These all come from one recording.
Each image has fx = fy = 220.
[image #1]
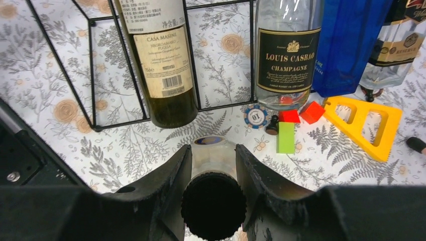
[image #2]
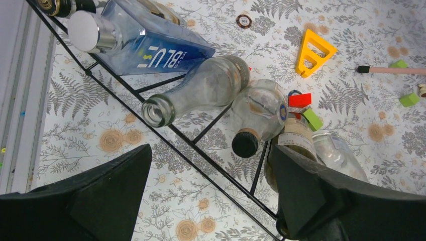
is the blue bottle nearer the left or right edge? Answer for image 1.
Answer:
right
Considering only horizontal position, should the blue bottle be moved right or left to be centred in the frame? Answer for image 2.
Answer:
right
